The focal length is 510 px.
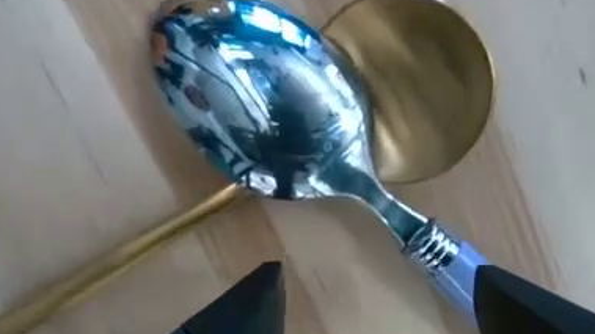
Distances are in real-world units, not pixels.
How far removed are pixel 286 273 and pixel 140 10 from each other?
0.067 m

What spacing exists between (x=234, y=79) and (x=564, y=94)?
0.278 feet

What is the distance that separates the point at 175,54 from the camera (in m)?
0.100

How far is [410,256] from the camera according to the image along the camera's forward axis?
0.396ft

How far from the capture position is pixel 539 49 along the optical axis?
0.123 meters

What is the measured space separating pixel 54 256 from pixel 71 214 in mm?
10

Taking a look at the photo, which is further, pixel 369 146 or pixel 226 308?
pixel 369 146

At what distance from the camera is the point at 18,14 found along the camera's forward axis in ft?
0.355

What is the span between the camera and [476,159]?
4.92 inches

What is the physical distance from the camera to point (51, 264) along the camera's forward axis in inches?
4.58

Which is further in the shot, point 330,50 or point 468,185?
point 468,185

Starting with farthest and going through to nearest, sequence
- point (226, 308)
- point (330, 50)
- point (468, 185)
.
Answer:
1. point (468, 185)
2. point (330, 50)
3. point (226, 308)

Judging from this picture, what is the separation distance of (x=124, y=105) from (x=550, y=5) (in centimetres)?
10.2

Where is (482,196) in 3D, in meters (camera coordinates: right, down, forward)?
(0.048, 0.008, 0.127)

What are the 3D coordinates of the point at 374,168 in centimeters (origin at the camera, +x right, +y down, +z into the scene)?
(1.6, 0.0, 10.7)

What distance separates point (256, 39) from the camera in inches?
3.83

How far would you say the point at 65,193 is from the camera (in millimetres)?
114

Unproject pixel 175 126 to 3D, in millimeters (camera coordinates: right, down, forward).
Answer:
(-26, -9, 115)

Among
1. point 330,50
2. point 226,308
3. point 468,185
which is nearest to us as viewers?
point 226,308

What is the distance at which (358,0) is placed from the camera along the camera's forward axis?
110 millimetres

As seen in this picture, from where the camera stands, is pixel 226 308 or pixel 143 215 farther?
pixel 143 215

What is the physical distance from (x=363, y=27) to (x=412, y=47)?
1.1cm
